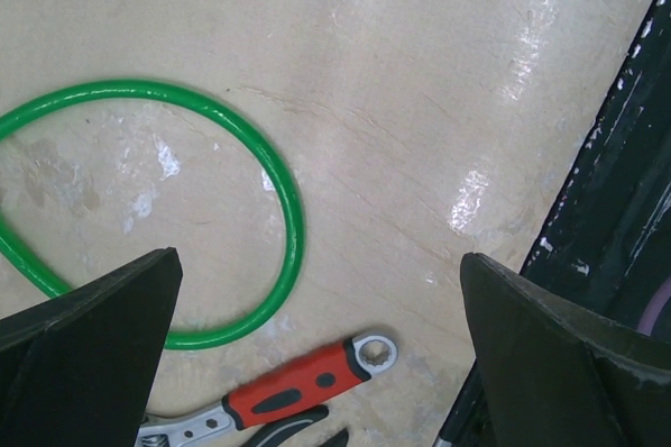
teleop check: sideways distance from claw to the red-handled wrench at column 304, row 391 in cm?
left by 2.0 centimeters

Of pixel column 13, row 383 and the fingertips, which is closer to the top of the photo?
the fingertips

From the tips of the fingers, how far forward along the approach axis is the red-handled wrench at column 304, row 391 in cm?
3.5 centimeters

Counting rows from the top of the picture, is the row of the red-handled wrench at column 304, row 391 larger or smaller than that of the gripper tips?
larger

